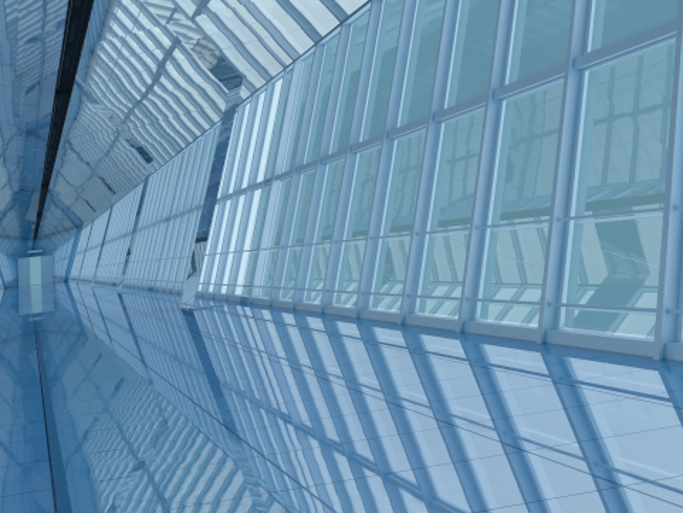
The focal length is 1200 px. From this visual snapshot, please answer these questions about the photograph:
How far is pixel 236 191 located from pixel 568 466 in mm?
19476

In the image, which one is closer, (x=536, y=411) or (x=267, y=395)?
(x=536, y=411)

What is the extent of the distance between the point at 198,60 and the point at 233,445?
1335 cm

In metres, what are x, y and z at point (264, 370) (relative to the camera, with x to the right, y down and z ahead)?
(-0.64, 0.88, 10.94)

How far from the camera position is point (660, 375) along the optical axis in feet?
25.6

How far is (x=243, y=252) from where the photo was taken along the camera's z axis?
80.8 feet

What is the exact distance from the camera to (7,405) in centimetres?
1043

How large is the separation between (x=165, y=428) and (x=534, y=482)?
3.34 metres

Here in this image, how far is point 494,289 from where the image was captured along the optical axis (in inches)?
1202

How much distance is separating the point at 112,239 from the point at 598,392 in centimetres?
5576

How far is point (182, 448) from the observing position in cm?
715

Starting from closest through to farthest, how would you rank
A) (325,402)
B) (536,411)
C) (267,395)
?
(536,411) < (325,402) < (267,395)

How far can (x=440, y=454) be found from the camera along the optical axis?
608 centimetres

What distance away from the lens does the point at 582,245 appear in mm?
32845

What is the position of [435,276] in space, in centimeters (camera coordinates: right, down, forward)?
(220, 39, 3001)

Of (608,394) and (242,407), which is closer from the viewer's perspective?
(608,394)

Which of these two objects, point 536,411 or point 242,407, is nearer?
point 536,411

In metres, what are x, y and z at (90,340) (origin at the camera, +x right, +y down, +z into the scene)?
(-3.50, 1.07, 18.05)

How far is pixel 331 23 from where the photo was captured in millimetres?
20091

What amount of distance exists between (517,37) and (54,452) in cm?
2806

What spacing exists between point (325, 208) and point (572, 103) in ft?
76.3

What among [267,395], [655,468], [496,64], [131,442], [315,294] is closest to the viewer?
[655,468]

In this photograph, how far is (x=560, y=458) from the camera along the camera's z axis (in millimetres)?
5651
